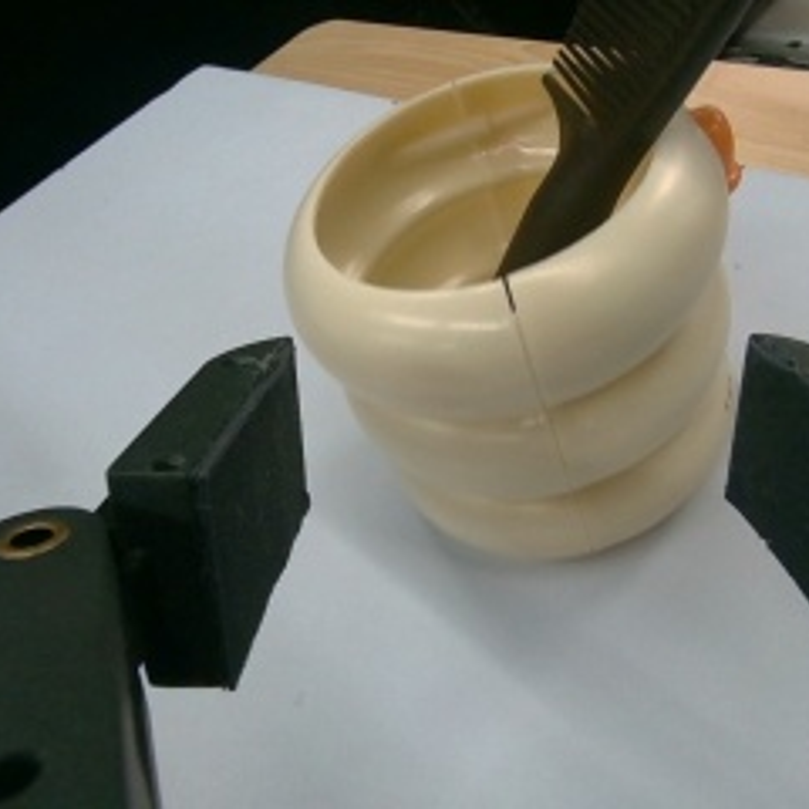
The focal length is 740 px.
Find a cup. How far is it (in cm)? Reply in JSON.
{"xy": [534, 379], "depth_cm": 14.2}
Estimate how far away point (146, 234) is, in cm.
38.9
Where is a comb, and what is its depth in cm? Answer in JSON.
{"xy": [638, 48], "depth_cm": 14.2}
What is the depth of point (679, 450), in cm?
18.5
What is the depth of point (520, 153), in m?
0.205
